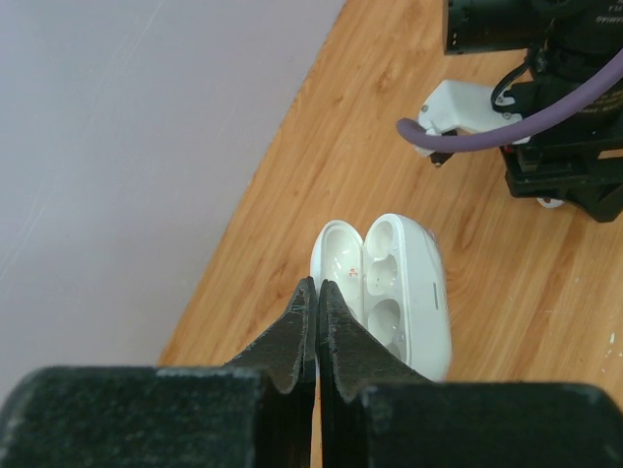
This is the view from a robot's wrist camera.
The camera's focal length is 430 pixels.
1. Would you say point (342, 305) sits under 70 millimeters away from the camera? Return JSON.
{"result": false}
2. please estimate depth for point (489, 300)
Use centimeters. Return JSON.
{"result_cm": 39.8}
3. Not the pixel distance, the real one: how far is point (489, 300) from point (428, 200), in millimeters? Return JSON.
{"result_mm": 131}
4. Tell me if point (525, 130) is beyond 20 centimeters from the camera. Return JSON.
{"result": true}
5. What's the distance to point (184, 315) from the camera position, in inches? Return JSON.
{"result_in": 24.8}
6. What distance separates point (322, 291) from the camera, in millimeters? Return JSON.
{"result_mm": 129}
